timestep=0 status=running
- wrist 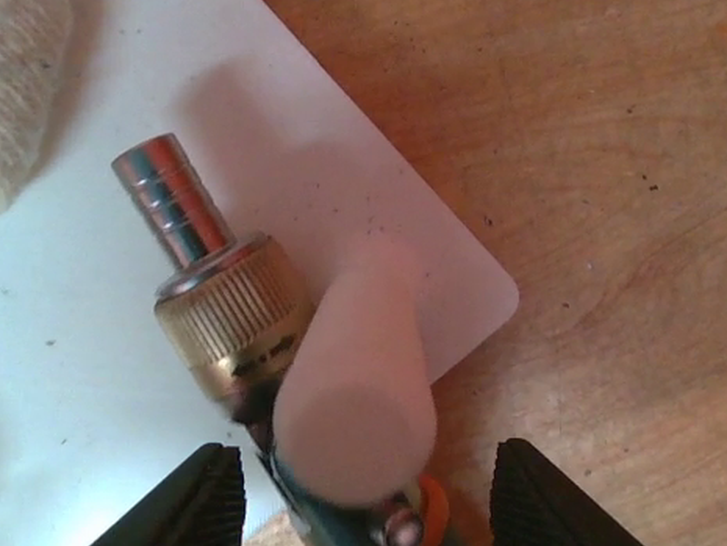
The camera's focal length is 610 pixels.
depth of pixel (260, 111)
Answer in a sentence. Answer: It's roughly 4.0 in from the lens.
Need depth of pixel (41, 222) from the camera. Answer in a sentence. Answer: Pixel (41, 222) sits about 4.1 in away.
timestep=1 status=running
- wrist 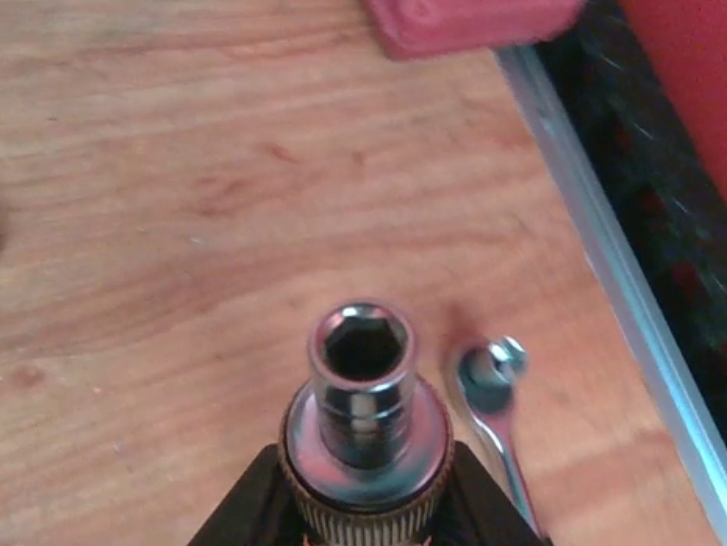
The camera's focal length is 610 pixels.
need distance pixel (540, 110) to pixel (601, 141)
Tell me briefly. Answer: About 1.6 in apart.
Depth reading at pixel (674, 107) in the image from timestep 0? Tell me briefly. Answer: Roughly 4.5 in from the viewpoint.
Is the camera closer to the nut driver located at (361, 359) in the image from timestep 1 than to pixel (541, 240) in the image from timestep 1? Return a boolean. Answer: true
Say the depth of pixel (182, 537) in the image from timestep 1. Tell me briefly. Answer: Close to 8.8 in.
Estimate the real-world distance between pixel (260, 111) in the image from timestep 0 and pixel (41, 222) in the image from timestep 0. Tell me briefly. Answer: 1.7 in or so.
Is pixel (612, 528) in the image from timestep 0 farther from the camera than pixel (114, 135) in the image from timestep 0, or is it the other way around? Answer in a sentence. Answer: Pixel (114, 135) in the image from timestep 0 sits farther back.
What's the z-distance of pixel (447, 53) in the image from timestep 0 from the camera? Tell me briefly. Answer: 4.4 in, roughly.
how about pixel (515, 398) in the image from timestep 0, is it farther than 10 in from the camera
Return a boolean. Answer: false
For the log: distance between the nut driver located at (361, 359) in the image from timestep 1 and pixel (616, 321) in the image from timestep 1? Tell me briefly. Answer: Somewhere around 10.4 in.
